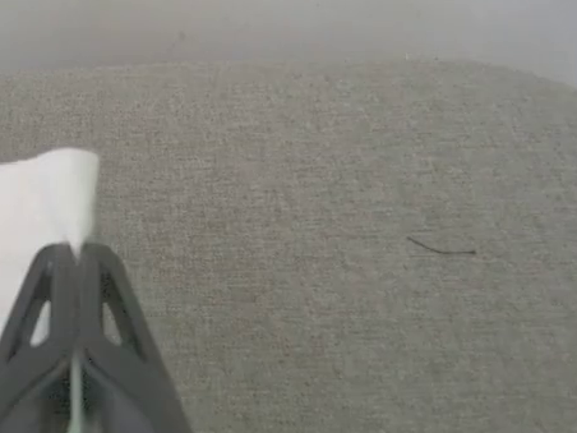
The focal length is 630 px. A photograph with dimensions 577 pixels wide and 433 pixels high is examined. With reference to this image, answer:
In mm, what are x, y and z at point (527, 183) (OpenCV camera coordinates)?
(81, -13, 258)

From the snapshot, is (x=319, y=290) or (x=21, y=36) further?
(x=21, y=36)

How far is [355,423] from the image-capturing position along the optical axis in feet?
0.597

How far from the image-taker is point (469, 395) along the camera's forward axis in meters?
0.198

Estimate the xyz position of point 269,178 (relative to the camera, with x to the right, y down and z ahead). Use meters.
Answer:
(-0.007, -0.013, 0.226)

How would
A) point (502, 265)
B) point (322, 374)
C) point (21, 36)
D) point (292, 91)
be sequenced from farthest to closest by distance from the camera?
1. point (21, 36)
2. point (292, 91)
3. point (502, 265)
4. point (322, 374)

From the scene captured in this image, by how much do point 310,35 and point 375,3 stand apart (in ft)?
0.122

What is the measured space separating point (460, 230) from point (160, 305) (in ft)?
0.344

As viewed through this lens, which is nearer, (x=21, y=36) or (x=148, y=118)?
(x=148, y=118)

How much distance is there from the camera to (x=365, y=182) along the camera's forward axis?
0.772 ft

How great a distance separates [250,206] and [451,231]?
6.5cm

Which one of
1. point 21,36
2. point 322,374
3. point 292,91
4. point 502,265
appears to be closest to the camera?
point 322,374

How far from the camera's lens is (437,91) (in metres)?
0.284

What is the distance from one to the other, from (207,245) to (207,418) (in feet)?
0.178

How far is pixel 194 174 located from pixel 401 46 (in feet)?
0.737

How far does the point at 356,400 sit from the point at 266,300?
3.5cm

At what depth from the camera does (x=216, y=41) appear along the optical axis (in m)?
0.367

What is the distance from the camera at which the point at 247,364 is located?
0.182 metres

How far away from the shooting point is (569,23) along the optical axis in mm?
417

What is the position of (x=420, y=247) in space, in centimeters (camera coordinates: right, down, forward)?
(4.0, 0.9, 22.4)

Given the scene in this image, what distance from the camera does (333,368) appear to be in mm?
189

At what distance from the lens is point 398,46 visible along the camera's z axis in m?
0.404

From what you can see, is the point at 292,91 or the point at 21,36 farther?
the point at 21,36
